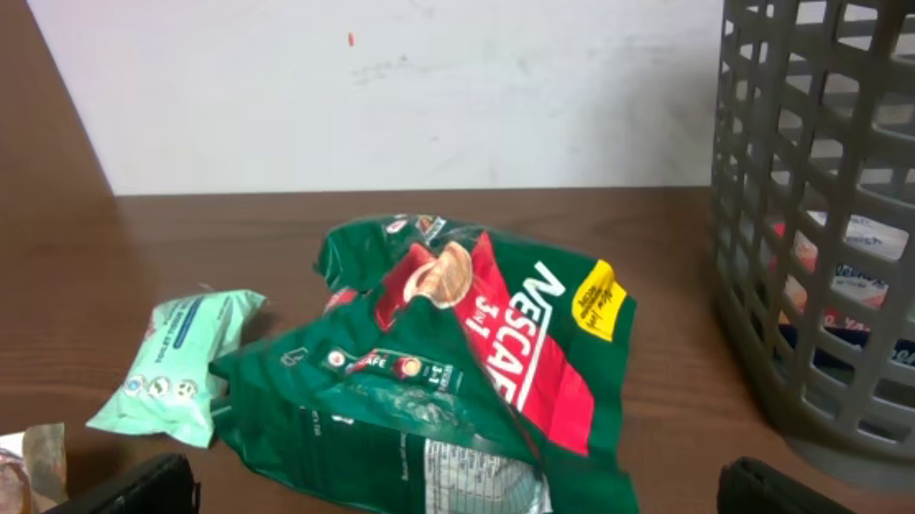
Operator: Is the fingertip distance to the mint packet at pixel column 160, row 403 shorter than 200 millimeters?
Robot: no
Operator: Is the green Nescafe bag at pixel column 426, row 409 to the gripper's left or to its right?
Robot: left
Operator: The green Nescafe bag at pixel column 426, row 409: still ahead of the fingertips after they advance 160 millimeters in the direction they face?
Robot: no
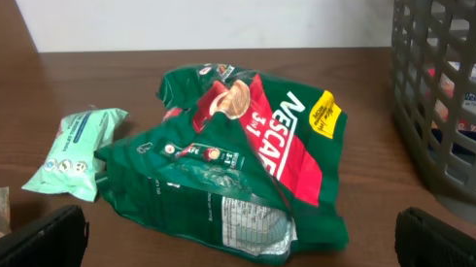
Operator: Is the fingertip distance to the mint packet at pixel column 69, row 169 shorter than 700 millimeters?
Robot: yes
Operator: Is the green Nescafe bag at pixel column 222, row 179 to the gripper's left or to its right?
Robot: left
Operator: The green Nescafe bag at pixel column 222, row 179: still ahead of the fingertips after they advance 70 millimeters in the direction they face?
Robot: yes
